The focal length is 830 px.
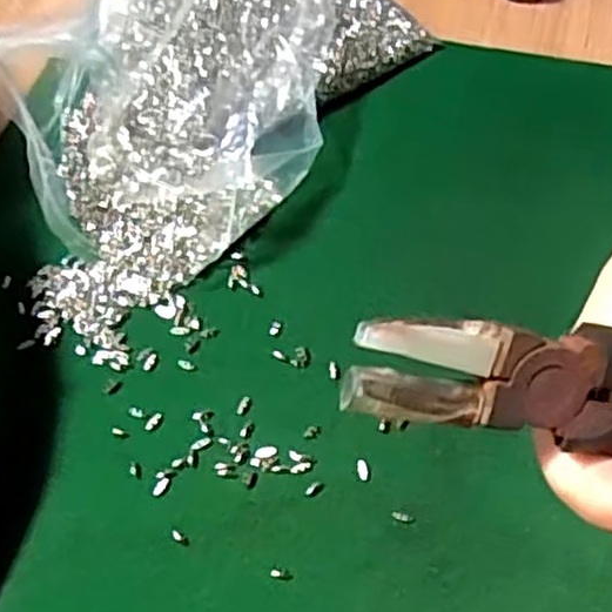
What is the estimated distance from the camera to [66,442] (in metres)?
0.292

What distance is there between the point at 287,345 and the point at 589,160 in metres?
0.141

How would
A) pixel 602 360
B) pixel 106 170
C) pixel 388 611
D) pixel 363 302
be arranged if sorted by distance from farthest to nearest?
1. pixel 106 170
2. pixel 363 302
3. pixel 388 611
4. pixel 602 360

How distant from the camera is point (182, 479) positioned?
0.916 feet

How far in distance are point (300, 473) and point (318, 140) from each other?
0.132 meters

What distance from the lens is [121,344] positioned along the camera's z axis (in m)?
0.308

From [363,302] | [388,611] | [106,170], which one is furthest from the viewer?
[106,170]

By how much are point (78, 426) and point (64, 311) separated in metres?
0.048

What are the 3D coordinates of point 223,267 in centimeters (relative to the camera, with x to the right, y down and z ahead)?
(-3.1, -1.4, 32.2)

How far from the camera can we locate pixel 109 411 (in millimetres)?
296

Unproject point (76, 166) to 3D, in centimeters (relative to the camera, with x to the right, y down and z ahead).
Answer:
(-9.2, -5.5, 34.5)

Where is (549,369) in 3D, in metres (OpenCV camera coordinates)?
(0.044, 0.012, 0.150)

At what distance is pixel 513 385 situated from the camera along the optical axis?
15.0 cm

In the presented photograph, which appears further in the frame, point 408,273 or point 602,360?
point 408,273

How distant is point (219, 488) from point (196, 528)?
0.015m

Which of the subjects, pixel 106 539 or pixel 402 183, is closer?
pixel 106 539

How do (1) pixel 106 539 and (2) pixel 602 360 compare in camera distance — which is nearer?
(2) pixel 602 360

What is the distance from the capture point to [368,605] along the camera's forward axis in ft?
0.827

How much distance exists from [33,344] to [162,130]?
101 mm

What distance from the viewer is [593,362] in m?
0.150

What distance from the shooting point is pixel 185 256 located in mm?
322

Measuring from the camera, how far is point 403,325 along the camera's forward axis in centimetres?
14.7

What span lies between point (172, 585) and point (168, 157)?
0.168 meters
